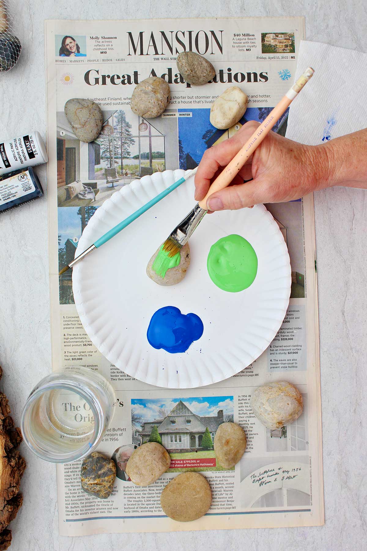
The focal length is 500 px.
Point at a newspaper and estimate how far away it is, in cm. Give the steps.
Pixel: (137, 156)
Edge pixels: (145, 21), (214, 526)
Size in the image = √((214 − 145)² + (526 − 21)²) = 510 px
True size ≈ 56.3 cm
Distance from the camera = focal length × true size ÷ size in the image = 500 × 56.3 ÷ 510 = 55.2 cm
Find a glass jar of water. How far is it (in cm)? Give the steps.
Pixel: (68, 414)
Edge pixels: (34, 451), (101, 376)
Size in the image = √((101 − 34)² + (451 − 376)²) = 101 px
True size ≈ 10.6 cm
Distance from the camera = focal length × true size ÷ size in the image = 500 × 10.6 ÷ 101 = 52.5 cm
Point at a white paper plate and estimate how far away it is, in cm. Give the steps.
Pixel: (139, 296)
Edge pixels: (76, 251), (280, 324)
Size in the image = √((280 − 76)² + (324 − 251)²) = 217 px
True size ≈ 23.1 cm
Distance from the camera = focal length × true size ÷ size in the image = 500 × 23.1 ÷ 217 = 53.2 cm
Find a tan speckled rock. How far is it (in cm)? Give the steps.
Pixel: (276, 404)
Edge pixels: (251, 406), (302, 402)
Size in the image = √((302 − 251)² + (406 − 402)²) = 51 px
True size ≈ 5.5 cm
Distance from the camera = focal length × true size ÷ size in the image = 500 × 5.5 ÷ 51 = 53.9 cm
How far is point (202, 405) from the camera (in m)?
0.557
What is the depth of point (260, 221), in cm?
53.2
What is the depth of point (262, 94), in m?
0.557
